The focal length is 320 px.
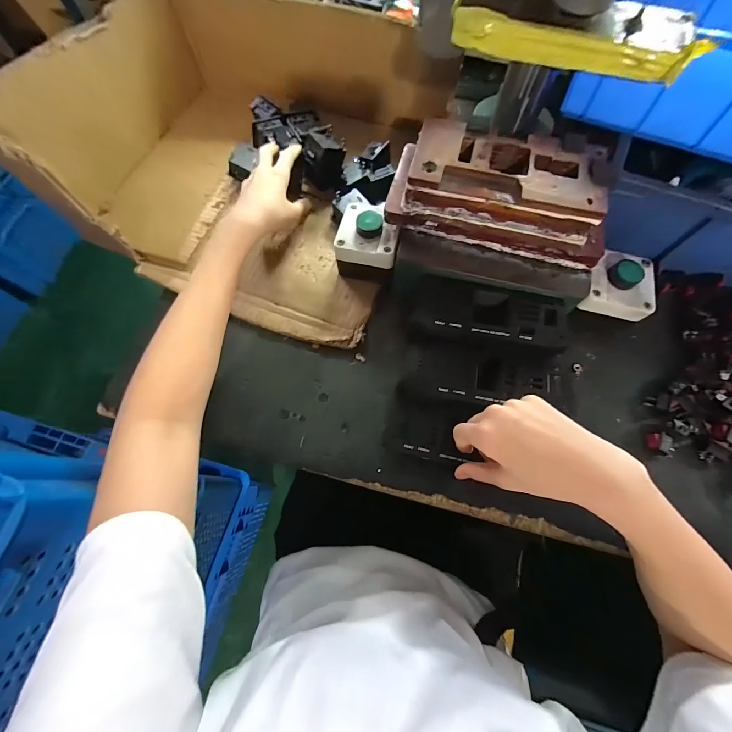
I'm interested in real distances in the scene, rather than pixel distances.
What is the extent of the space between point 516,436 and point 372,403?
14.8 cm

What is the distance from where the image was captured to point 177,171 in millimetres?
519

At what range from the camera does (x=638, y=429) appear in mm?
333

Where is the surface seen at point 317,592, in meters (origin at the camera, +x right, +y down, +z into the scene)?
(-0.055, 0.257, 0.368)

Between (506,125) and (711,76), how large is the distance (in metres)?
0.179

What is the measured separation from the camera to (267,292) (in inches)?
15.11

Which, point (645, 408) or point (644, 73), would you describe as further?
point (645, 408)

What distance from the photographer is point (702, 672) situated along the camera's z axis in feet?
0.782

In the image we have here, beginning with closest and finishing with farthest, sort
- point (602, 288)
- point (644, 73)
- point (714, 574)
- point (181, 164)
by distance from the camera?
point (644, 73) → point (714, 574) → point (602, 288) → point (181, 164)

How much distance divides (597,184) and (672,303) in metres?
0.190

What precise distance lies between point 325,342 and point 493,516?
9.56 inches

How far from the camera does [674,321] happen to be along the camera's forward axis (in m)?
0.365

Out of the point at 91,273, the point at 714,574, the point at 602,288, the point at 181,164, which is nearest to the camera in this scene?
the point at 714,574

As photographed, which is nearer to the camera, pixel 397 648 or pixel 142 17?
pixel 397 648

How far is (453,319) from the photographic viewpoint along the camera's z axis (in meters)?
0.314

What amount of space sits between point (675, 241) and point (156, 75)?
0.683m

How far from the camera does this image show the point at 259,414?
1.098 feet

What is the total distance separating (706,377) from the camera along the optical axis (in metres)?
0.333

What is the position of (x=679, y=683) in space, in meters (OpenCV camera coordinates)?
(0.238, 0.241, 0.246)

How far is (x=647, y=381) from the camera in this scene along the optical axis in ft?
1.140

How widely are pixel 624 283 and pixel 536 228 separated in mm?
110

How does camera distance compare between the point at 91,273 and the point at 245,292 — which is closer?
the point at 245,292

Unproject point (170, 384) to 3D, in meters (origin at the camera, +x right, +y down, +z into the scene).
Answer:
(-0.161, 0.016, 0.267)
